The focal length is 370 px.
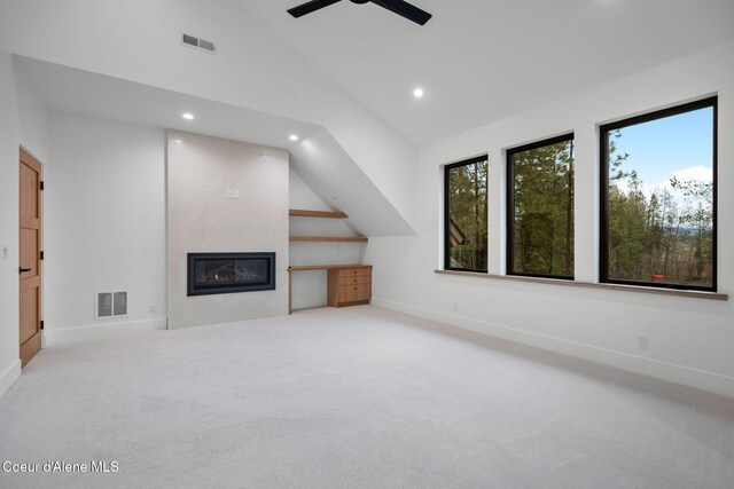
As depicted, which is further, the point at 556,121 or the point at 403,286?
the point at 403,286

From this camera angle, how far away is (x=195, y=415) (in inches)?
101

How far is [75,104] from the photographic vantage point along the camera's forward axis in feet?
14.3

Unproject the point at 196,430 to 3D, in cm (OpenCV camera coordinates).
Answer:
(-107, 117, 236)

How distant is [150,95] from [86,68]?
0.62m

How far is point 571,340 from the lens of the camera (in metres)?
3.95

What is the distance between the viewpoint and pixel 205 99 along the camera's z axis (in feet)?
13.8

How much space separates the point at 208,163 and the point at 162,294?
198 centimetres

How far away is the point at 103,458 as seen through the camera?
80.7 inches

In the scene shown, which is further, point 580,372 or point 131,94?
point 131,94

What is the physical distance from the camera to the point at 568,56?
11.8ft

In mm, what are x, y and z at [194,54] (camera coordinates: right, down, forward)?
(-1898, -2094, 4113)

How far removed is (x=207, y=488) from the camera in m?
1.79

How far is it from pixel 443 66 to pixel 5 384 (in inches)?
200

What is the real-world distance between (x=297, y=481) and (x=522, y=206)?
400 cm

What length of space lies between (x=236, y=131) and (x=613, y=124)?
15.0 feet

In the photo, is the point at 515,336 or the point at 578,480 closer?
the point at 578,480

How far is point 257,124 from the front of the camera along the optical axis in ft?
16.4

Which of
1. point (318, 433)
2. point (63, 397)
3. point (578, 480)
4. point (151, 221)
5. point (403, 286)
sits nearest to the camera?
point (578, 480)

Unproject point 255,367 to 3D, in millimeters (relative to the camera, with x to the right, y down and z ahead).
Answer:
(-1067, 1171, 3570)

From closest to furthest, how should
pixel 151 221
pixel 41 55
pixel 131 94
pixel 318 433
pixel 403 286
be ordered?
1. pixel 318 433
2. pixel 41 55
3. pixel 131 94
4. pixel 151 221
5. pixel 403 286

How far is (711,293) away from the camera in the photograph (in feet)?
9.80

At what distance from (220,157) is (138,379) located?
11.1 ft
